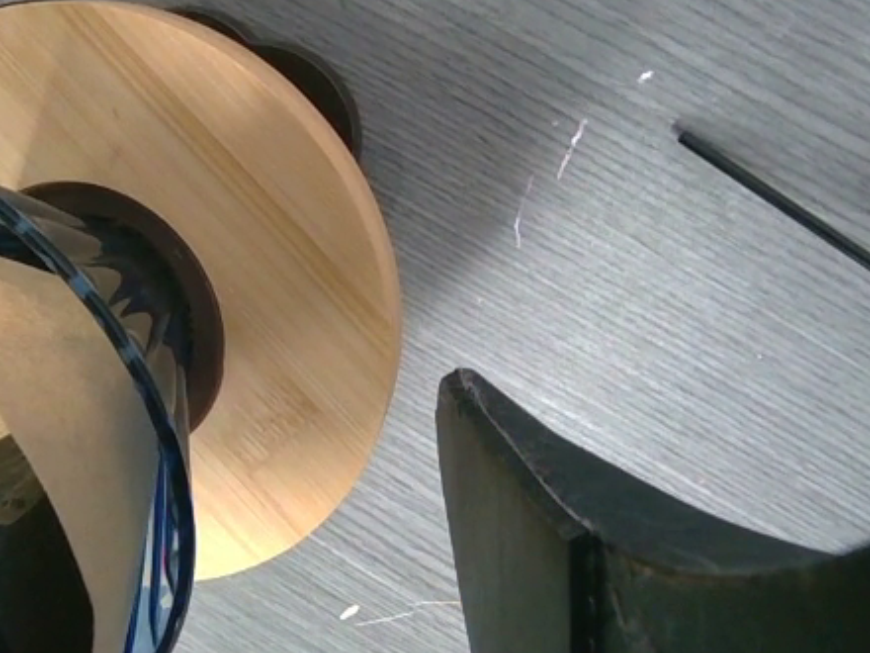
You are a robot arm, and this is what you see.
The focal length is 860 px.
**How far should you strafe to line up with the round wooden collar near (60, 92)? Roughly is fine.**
4cm left

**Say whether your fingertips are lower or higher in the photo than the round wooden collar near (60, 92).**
lower

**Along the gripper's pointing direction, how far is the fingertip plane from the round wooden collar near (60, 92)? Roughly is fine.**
4cm

